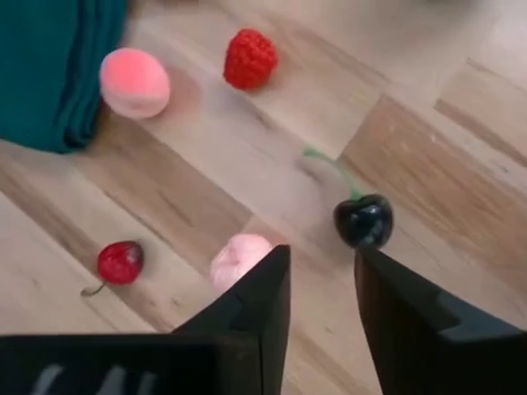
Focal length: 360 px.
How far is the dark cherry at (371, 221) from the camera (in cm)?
15.5
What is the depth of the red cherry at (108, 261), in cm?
18.9
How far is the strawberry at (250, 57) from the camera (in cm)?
16.2
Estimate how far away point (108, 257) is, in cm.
18.0
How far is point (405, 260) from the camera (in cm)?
16.3
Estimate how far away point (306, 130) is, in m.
0.171
